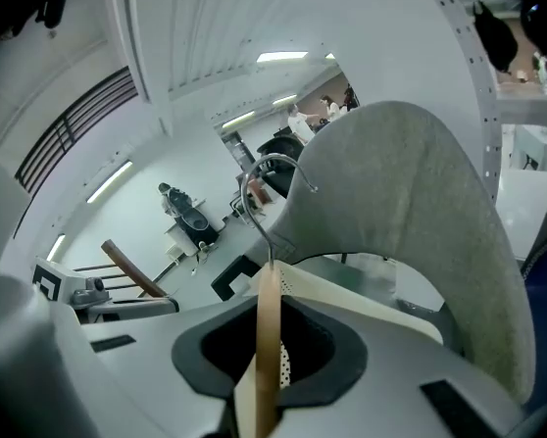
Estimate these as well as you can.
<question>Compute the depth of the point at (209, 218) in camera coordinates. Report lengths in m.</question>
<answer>Its depth is about 3.136 m.</answer>
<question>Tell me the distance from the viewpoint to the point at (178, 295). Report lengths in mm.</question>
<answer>Looks like 1900 mm.</answer>
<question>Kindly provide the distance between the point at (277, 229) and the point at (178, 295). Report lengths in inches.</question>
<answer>Around 95.4 in.</answer>
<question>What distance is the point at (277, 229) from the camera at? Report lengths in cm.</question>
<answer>I'd estimate 35.3 cm.</answer>
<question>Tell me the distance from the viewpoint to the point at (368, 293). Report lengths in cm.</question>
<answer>65.0 cm, roughly.</answer>
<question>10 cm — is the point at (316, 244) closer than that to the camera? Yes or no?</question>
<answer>No.</answer>
